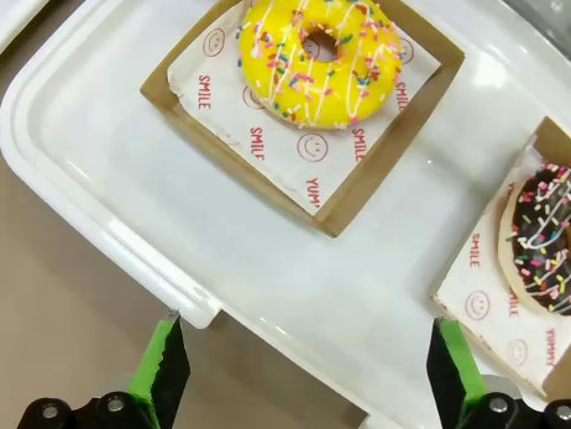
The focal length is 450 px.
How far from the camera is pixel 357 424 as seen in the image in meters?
0.242

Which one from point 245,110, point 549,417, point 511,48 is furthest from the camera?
point 511,48

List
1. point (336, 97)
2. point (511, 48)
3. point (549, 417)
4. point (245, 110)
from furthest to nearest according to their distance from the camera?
point (511, 48), point (245, 110), point (336, 97), point (549, 417)

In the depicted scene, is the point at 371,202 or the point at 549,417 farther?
the point at 371,202

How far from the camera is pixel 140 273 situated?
218 mm

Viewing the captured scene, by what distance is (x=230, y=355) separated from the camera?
24.0 centimetres

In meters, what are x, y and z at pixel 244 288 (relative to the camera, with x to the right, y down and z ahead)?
(-0.023, 0.040, 0.242)

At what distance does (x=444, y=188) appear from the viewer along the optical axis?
0.263 meters

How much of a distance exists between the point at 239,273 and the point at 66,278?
0.332ft

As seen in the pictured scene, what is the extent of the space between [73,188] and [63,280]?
0.182 ft

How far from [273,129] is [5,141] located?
6.14 inches

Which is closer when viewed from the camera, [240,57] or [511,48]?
[240,57]

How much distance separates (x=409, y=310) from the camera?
251 mm

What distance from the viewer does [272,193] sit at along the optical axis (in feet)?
0.800

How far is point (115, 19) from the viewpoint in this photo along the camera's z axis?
0.243 m

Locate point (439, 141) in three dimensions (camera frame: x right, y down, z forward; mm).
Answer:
(96, -45, 267)

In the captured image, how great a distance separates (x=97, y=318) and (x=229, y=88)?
0.153 m

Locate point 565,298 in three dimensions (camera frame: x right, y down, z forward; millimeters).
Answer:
(163, 50, 224)

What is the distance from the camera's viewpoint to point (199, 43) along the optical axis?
0.788 ft

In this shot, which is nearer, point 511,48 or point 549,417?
point 549,417

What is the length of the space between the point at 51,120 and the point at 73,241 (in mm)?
73

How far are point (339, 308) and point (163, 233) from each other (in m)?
0.106

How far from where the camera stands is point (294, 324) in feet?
0.796
